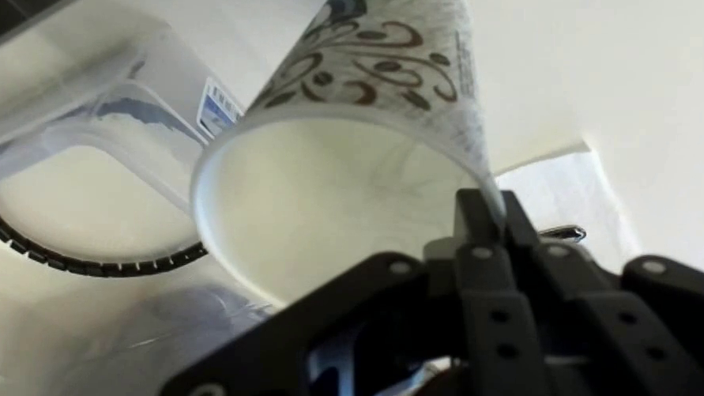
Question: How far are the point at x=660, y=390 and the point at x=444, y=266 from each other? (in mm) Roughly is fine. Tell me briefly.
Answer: roughly 58 mm

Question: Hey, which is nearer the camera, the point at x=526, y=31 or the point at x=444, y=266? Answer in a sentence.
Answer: The point at x=444, y=266 is the nearer one.

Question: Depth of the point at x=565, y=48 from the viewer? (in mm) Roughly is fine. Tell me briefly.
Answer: Depth: 299 mm.

